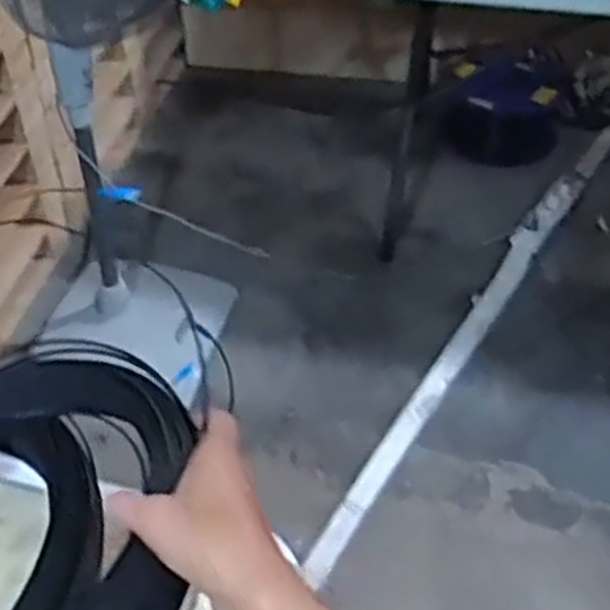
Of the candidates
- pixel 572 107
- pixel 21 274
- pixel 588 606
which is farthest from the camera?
pixel 572 107

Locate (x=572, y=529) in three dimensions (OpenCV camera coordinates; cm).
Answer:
(47.5, 39.9, 167.4)

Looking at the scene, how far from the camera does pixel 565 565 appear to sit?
1555mm

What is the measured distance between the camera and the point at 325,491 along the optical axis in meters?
1.679

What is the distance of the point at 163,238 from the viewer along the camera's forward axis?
77.68 inches

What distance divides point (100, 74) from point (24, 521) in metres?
1.771

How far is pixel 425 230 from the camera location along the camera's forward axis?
81.77 inches

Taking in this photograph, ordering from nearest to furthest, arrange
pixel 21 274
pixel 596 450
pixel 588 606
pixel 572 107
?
1. pixel 588 606
2. pixel 596 450
3. pixel 21 274
4. pixel 572 107

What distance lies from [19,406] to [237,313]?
1.163 m

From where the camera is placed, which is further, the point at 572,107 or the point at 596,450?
the point at 572,107

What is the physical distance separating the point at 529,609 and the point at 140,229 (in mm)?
1116

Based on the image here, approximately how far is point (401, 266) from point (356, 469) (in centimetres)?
52.6

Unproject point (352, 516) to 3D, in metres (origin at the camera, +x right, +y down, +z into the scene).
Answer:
(0.078, 0.362, 1.562)

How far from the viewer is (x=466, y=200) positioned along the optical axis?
2096 mm

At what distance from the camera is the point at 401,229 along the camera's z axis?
82.15 inches

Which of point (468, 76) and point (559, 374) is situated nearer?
point (559, 374)

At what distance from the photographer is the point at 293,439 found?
1717 mm

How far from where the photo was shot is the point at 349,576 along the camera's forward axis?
1513mm

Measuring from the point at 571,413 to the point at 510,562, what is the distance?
0.436m

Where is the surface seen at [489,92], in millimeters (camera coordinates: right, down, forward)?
(491, -574, 2375)

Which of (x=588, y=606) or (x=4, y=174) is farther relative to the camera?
(x=4, y=174)

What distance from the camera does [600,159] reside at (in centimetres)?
228.4

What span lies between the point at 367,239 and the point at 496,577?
0.833 m
